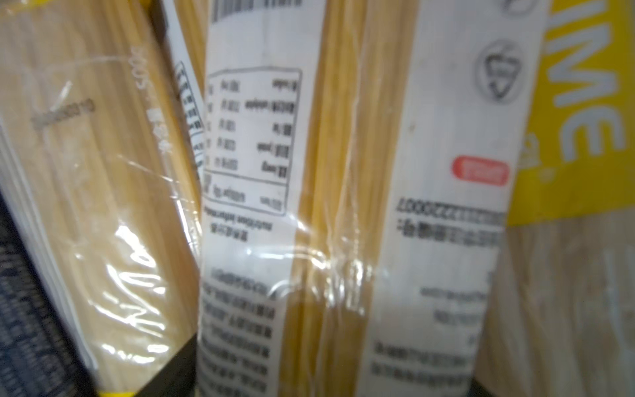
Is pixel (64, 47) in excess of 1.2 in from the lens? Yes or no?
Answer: Yes.
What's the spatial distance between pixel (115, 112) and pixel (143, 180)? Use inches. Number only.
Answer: 0.8
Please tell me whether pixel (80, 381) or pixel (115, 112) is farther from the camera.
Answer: pixel (80, 381)
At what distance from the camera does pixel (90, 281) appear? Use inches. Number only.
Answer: 3.3
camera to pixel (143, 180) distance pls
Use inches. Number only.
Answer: 2.9
